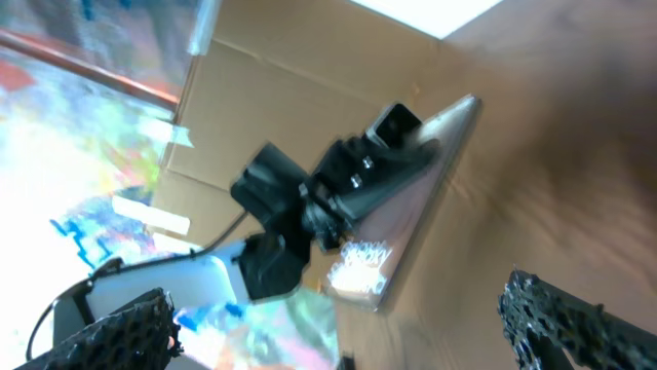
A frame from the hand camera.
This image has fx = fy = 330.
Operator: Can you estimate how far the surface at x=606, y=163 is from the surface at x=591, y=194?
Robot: 27 millimeters
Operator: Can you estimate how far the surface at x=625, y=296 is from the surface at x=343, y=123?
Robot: 752 millimeters
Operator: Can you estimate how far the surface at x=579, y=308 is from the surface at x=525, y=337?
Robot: 13 millimeters
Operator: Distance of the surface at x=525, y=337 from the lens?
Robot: 75 millimeters
